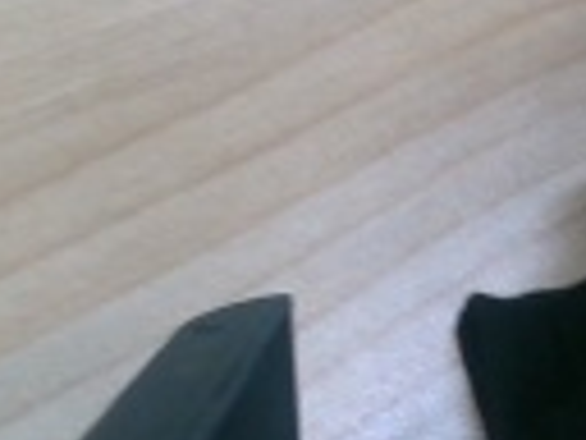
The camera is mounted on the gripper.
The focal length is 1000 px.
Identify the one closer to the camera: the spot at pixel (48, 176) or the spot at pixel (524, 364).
the spot at pixel (524, 364)
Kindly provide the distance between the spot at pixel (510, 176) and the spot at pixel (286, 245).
about 4 cm
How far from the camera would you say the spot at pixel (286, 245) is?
about 15 cm
